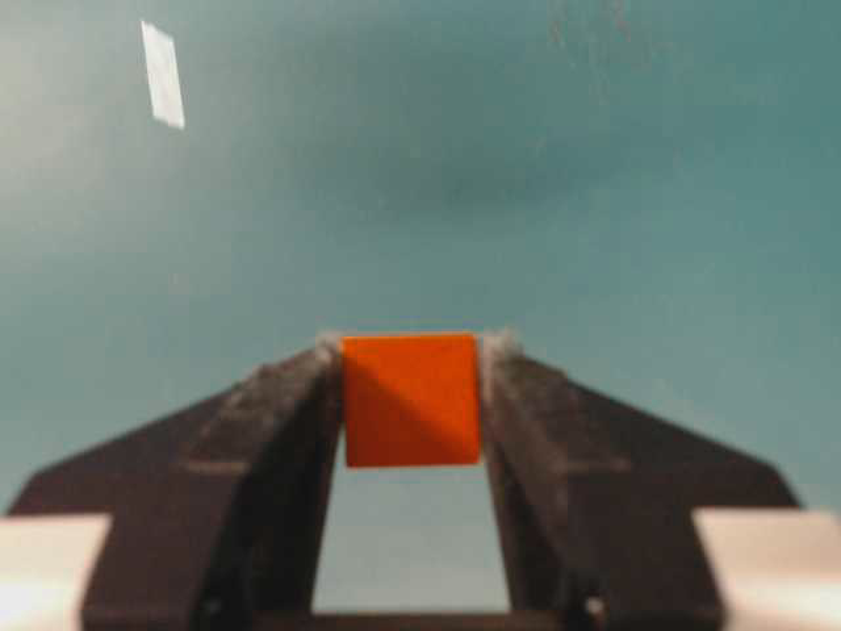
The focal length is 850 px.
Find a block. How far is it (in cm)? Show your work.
Location: (410, 398)
Edge pixels: (344, 403), (478, 398)
Size in the image = √((478 − 344)² + (403 − 398)²) = 134 px
Actual size ≈ 2.4 cm
Depth = focal length × actual size ÷ size in the image = 850 × 2.4 ÷ 134 = 15.2 cm
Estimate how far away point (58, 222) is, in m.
0.32
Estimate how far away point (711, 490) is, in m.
0.08
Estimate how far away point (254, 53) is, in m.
0.33
